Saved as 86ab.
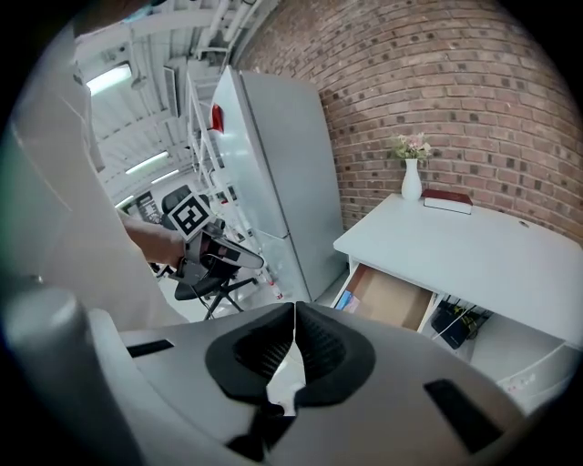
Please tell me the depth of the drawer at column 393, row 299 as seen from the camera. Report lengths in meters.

0.432 m

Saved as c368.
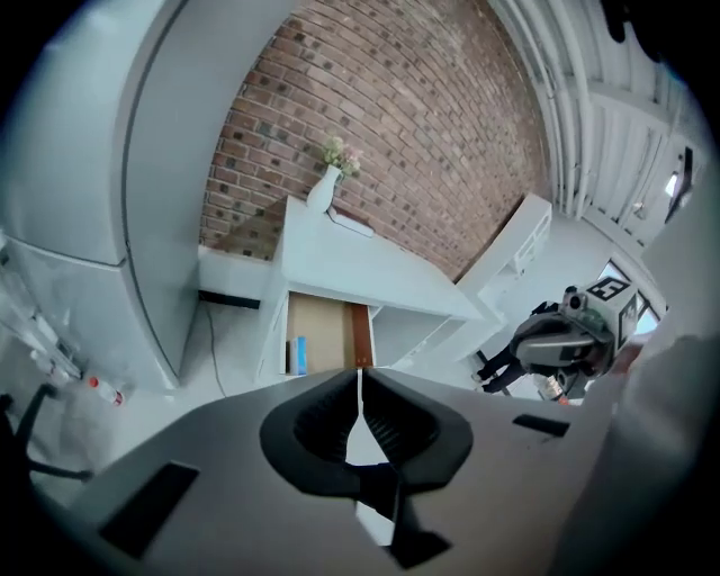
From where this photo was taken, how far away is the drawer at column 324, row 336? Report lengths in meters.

0.580 m

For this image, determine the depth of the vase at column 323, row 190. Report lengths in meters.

0.695 m

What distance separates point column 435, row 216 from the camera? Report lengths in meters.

1.164 m

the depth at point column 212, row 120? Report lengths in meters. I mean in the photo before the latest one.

0.613 m

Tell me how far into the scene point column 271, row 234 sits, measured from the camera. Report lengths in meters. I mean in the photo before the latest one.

0.851 m

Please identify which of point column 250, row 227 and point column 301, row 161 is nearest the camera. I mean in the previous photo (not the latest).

Point column 301, row 161

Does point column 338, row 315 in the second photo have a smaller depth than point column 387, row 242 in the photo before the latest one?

No

